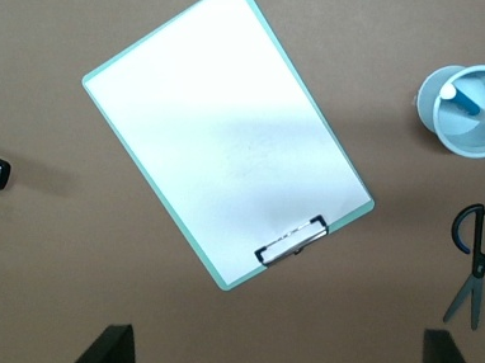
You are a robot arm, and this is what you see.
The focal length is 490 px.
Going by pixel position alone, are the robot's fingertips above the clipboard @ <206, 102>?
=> no
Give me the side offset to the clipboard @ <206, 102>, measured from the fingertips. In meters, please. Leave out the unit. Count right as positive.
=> -0.113
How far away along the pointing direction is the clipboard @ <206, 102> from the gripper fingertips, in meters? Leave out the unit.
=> 0.425
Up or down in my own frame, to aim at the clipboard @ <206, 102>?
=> up
